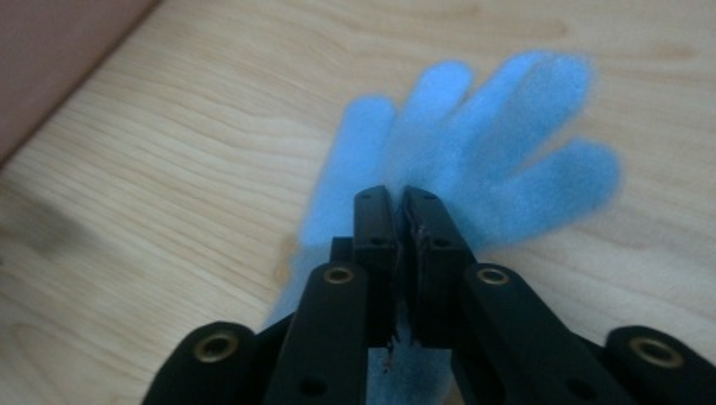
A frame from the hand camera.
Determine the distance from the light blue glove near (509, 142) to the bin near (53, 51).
Roughly 22.2 cm
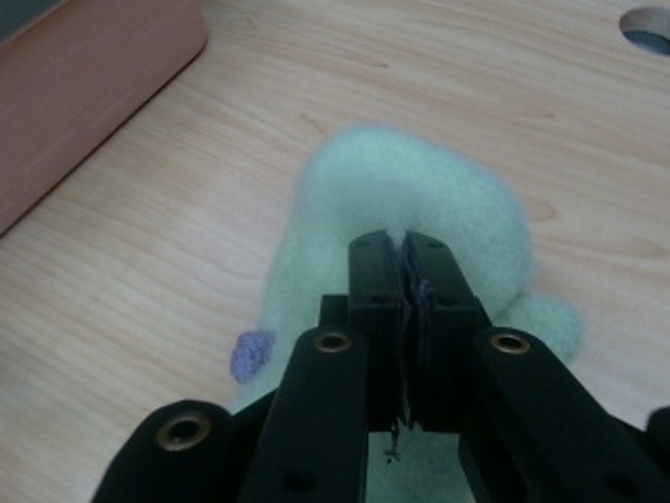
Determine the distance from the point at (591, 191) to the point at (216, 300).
Roughly 18.4 cm
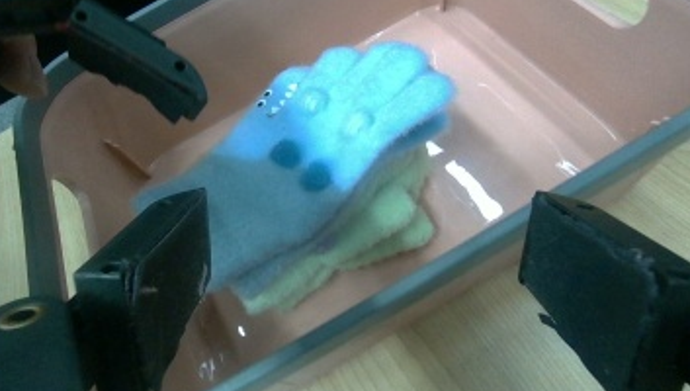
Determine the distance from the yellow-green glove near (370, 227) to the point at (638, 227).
Roughly 12.7 cm
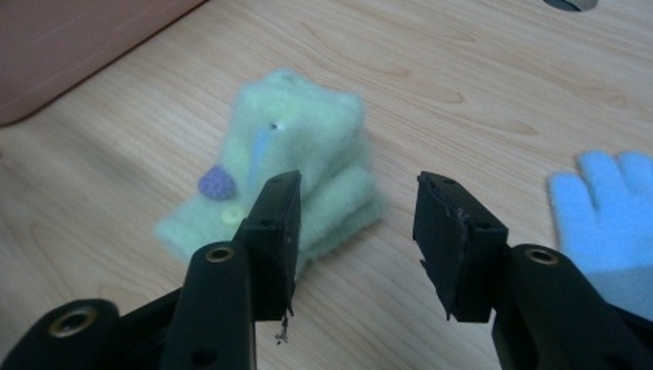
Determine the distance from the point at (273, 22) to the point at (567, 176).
Roughly 23.5 cm
